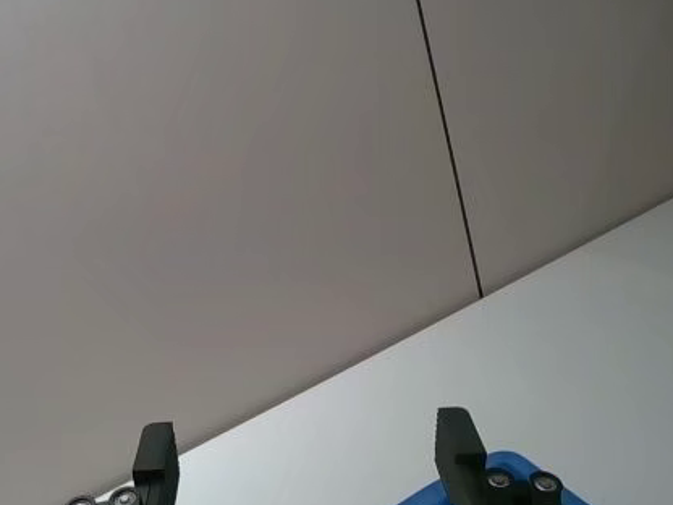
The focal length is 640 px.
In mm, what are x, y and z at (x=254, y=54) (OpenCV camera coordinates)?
(-69, -166, 523)

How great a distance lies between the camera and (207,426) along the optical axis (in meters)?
0.572

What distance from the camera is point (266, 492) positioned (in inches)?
19.75

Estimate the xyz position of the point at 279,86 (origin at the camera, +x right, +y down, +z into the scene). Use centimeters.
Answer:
(-5.0, -14.2, 53.9)

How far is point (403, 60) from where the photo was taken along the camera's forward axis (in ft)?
1.934

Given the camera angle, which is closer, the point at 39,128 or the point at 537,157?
the point at 39,128

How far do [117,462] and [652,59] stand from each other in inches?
27.48

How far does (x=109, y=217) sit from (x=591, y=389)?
1.341 ft

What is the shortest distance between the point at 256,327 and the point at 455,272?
221 mm

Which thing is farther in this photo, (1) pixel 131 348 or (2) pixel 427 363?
(2) pixel 427 363

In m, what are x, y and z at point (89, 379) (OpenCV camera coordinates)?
(-0.203, 0.104, 0.511)

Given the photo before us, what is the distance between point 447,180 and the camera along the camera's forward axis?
0.640m

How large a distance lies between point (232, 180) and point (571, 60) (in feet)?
1.283

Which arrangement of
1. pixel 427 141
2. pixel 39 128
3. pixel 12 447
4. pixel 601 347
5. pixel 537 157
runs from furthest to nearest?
pixel 537 157, pixel 427 141, pixel 601 347, pixel 12 447, pixel 39 128

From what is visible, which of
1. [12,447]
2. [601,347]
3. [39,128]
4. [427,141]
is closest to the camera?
[39,128]

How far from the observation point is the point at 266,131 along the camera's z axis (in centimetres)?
54.1

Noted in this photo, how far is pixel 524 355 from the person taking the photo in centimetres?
59.2

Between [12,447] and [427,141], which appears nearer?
[12,447]

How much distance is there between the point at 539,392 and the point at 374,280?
0.175 meters

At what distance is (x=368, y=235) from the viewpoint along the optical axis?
611 mm

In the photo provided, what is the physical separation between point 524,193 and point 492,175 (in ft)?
0.163

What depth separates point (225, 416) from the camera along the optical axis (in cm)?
57.9

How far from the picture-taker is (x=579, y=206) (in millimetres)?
737
